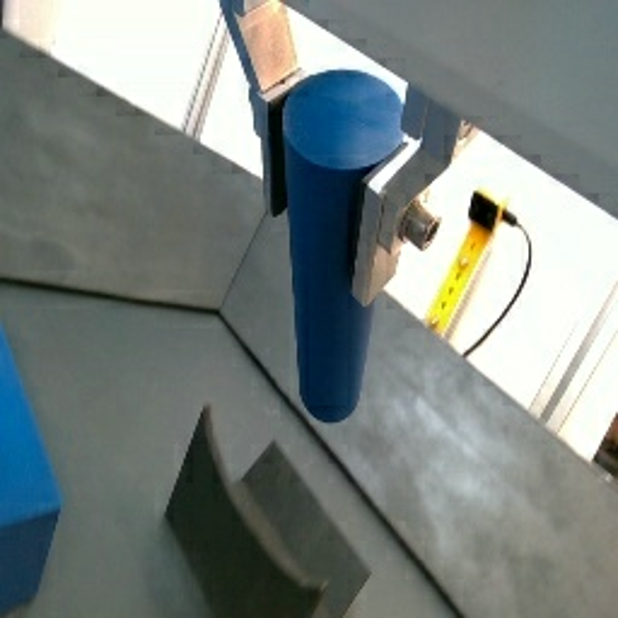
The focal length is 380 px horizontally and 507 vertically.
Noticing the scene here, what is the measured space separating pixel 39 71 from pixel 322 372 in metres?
0.448

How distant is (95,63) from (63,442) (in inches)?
31.61

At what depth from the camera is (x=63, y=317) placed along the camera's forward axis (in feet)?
1.278

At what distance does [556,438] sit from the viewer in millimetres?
439

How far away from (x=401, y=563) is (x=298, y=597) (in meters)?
0.218

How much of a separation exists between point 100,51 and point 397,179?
971 millimetres

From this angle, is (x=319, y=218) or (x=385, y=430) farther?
(x=385, y=430)

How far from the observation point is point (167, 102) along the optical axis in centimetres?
98.1

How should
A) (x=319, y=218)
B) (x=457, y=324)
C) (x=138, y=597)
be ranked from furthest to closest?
(x=457, y=324) > (x=138, y=597) > (x=319, y=218)

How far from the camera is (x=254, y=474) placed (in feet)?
1.120

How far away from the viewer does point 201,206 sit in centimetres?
58.7

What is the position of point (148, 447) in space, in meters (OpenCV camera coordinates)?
(-0.130, 0.087, 0.320)

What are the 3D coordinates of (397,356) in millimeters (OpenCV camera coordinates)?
(130, 46, 516)

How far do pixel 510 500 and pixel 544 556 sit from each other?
46mm

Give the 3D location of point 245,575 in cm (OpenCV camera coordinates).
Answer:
(-3.5, 12.2, 23.1)

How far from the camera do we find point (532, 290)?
54.7 cm

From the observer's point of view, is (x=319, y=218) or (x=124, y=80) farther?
(x=124, y=80)

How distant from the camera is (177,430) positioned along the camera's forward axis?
354 mm

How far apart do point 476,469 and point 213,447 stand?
1.042ft

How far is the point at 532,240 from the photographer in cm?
54.9

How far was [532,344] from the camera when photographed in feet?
1.781

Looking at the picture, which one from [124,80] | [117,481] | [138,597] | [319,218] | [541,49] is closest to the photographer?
[541,49]

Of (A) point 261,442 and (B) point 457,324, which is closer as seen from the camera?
(A) point 261,442
